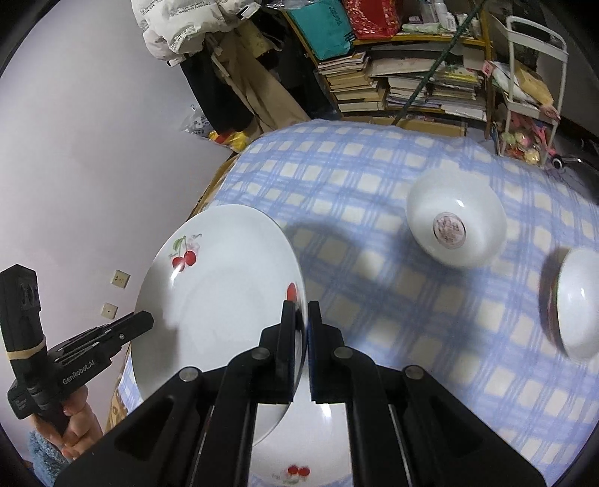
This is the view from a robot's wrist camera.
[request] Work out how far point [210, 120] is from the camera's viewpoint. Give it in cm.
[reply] approx. 87.3 centimeters
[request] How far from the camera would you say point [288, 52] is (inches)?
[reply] approx. 28.6 inches
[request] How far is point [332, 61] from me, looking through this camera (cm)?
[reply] approx. 65.2 centimeters
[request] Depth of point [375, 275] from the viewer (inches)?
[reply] approx. 9.2 inches
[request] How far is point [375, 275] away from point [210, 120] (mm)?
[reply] approx. 1000 millimeters
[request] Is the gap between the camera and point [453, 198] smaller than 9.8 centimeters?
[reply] no
